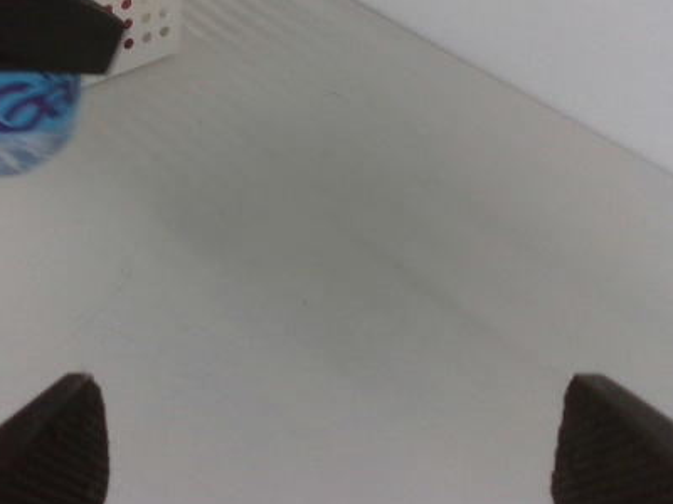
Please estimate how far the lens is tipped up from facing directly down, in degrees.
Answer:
43 deg
